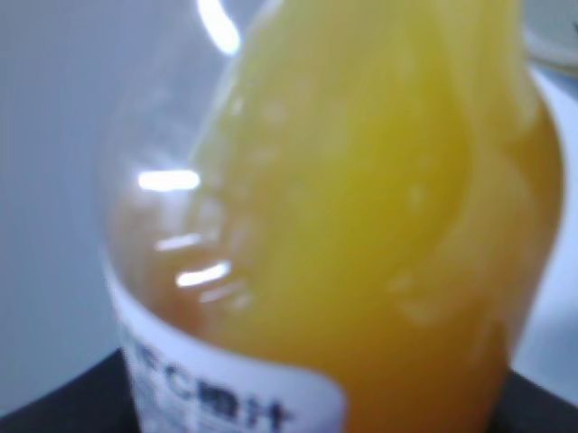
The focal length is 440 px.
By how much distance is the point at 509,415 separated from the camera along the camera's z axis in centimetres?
6.5

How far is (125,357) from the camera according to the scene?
0.083 m

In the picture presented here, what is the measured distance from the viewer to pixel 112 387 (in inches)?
2.87

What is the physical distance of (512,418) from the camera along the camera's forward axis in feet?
0.210

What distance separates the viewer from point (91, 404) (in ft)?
0.220

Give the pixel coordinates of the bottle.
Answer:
[361, 226]
